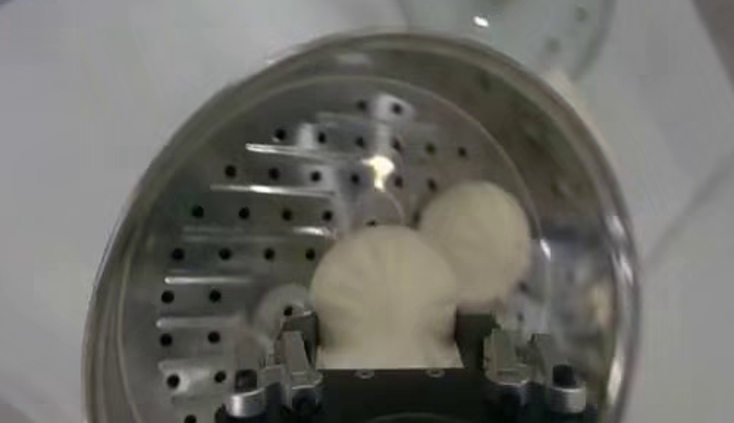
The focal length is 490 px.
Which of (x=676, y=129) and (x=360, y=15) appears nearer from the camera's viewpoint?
(x=360, y=15)

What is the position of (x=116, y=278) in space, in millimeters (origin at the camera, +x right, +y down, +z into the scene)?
(-102, 27, 197)

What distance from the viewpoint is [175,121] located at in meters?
0.398

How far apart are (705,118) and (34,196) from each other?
73.5cm

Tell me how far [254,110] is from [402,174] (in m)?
0.098

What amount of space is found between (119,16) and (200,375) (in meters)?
0.288

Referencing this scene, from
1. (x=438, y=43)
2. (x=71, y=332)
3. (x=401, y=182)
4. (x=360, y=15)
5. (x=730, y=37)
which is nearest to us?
(x=438, y=43)

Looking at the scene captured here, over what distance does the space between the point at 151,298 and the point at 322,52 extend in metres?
0.152

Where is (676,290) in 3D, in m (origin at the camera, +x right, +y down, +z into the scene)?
(0.345, 0.087, 0.539)

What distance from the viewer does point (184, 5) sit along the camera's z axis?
0.397 m

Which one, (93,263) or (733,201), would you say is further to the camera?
(733,201)

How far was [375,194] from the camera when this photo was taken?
0.299m

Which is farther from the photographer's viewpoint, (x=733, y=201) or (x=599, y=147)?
(x=733, y=201)

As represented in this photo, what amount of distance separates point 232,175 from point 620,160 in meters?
0.471

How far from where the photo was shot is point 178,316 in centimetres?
25.8

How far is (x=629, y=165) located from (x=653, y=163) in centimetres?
4.0

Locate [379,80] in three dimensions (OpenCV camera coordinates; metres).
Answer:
(0.008, -0.080, 0.297)

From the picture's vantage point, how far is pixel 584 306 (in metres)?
0.317

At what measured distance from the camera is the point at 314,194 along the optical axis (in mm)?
284

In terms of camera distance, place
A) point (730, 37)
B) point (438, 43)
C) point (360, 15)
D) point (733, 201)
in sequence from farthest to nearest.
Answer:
point (730, 37), point (733, 201), point (360, 15), point (438, 43)

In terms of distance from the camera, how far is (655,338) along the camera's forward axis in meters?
0.508

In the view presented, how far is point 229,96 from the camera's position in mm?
198

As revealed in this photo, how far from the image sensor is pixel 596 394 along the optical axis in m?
0.292
